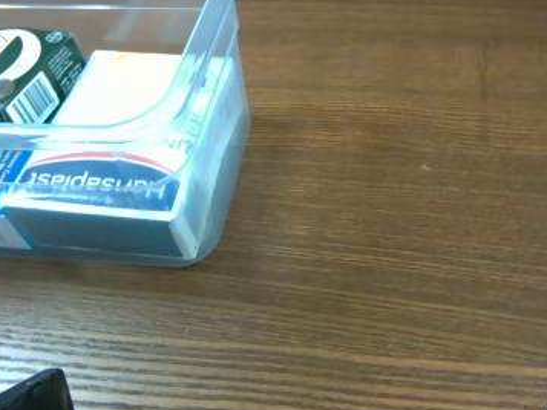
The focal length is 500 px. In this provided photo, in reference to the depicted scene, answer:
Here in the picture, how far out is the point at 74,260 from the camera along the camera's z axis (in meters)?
0.254

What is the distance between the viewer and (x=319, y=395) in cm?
19.8

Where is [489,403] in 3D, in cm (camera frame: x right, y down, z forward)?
(8.5, 7.8, 18.6)

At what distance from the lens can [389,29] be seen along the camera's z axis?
34.1 centimetres

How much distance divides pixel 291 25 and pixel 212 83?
0.131 meters

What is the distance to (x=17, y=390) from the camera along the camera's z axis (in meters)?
0.084

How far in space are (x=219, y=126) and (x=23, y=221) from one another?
0.321 ft

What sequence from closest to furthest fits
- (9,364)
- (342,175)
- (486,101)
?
(9,364), (342,175), (486,101)

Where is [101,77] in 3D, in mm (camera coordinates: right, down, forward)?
(-87, -66, 267)

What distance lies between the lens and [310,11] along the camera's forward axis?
367 mm

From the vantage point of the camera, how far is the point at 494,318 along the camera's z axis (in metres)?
0.206

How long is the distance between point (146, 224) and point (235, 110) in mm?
89

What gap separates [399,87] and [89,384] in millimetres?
232

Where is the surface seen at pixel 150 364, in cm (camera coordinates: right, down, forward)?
(-5.2, 6.8, 21.7)

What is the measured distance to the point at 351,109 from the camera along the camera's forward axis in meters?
0.297

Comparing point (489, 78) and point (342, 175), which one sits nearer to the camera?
point (342, 175)

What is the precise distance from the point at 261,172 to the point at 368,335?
11.0cm

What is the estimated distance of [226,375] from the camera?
0.685 ft

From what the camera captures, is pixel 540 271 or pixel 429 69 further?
pixel 429 69

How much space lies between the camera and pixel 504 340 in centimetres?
20.0

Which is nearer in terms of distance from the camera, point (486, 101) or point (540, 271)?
point (540, 271)

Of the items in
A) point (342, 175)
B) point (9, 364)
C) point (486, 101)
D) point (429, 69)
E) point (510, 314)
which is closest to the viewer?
point (510, 314)

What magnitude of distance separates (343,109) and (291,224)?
8.8 centimetres
